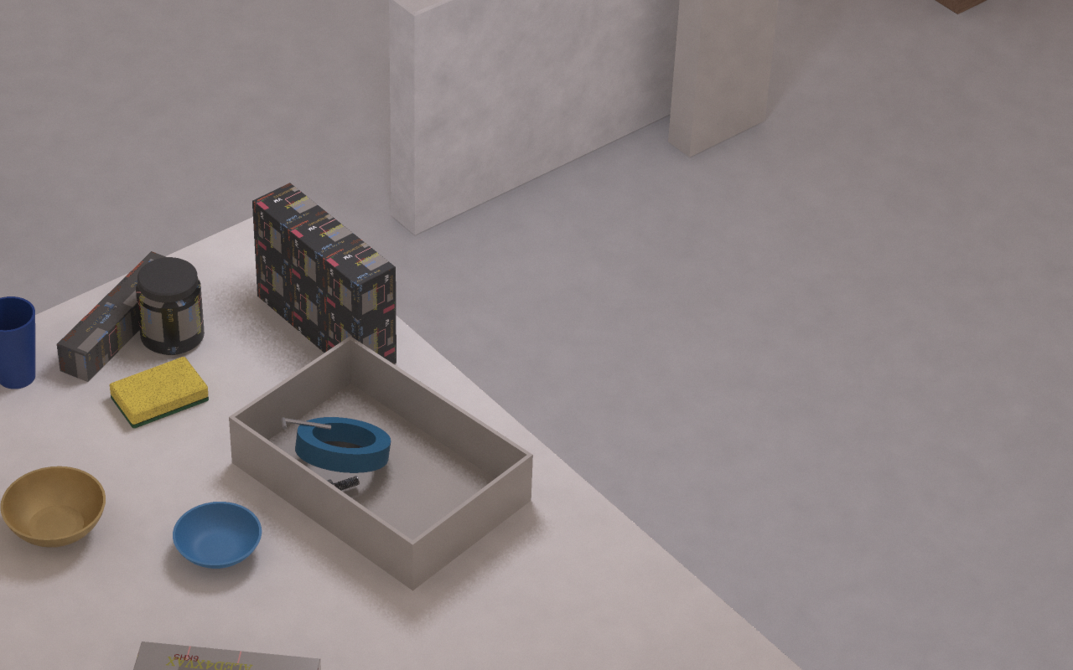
Input: Work out how far the bowl near (217, 534) is from the camera's viewpoint.
Options: 516 cm | 918 cm | 290 cm | 1632 cm
Output: 290 cm
Input: Under 700 cm from the camera, the cup near (17, 342)?
Options: No | Yes
Output: Yes
Input: Farther one, pixel (831, 450) or the box near (322, 275)?
Options: the box near (322, 275) | pixel (831, 450)
Output: pixel (831, 450)
Input: Looking at this photo, what's the depth of the sponge near (158, 392)?
Options: 305 cm | 500 cm
Output: 305 cm
